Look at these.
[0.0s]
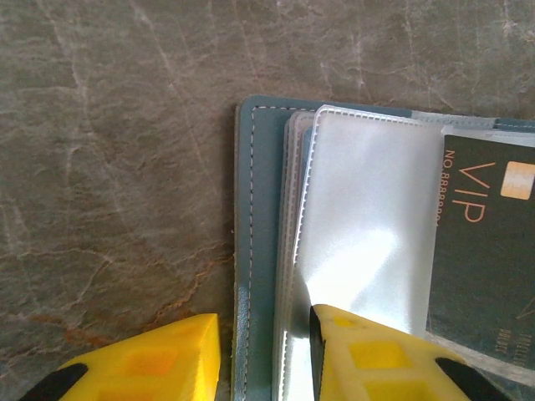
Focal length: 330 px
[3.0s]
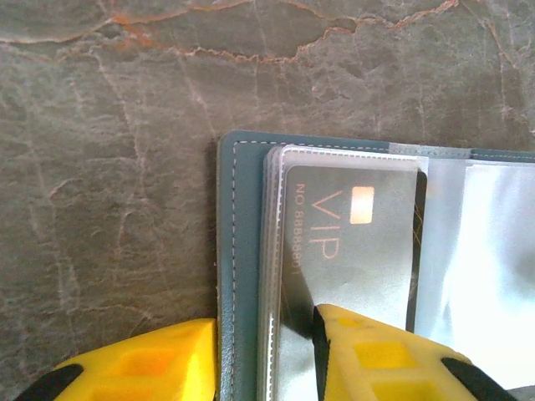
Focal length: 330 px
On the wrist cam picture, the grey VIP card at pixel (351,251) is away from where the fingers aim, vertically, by 15 mm up.
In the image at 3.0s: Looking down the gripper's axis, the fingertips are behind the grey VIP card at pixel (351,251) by 14 mm.
